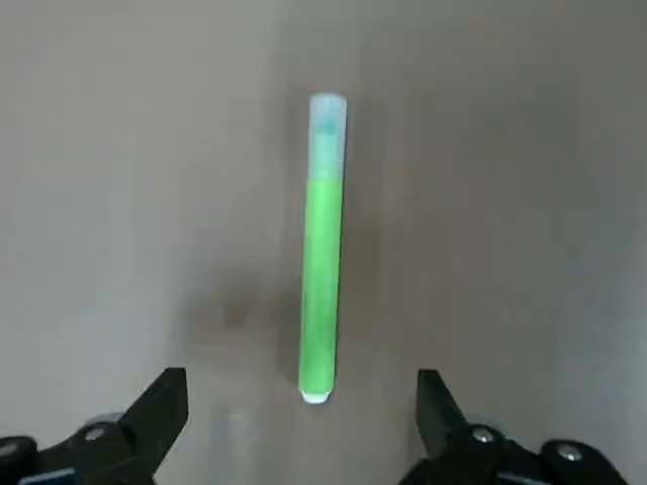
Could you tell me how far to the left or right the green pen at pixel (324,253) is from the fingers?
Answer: right 0.7 cm
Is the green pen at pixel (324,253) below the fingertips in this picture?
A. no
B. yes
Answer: A
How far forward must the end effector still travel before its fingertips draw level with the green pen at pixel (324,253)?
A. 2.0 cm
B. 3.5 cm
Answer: A
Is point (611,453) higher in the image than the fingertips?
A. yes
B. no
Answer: B
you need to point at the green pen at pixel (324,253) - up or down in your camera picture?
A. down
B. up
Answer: B
